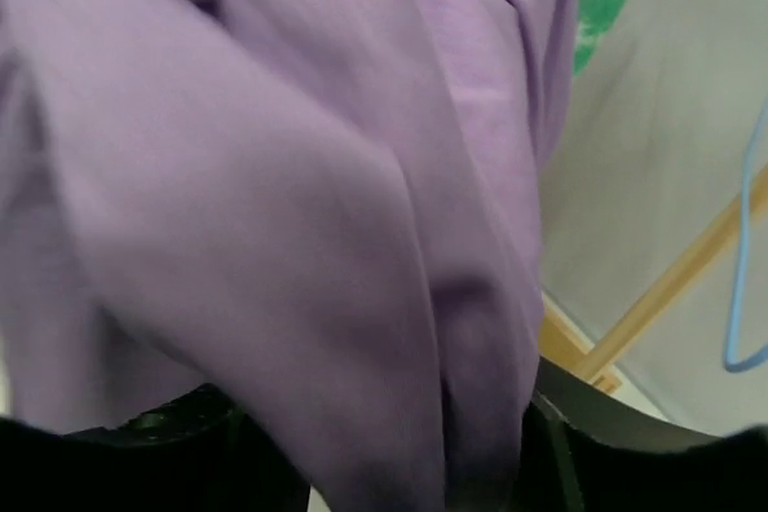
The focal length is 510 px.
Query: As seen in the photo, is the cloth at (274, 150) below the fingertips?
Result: No.
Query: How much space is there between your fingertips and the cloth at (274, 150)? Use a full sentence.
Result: The cloth at (274, 150) lies roughly 9 centimeters from the fingertips.
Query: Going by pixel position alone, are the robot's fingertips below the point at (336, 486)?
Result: No.
